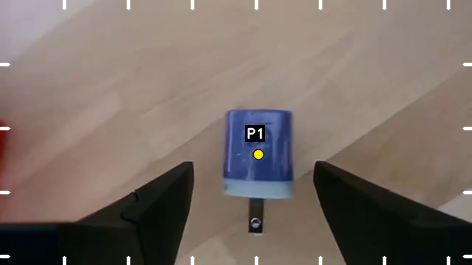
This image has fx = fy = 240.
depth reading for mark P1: 9.3 cm.
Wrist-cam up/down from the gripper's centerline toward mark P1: Up.
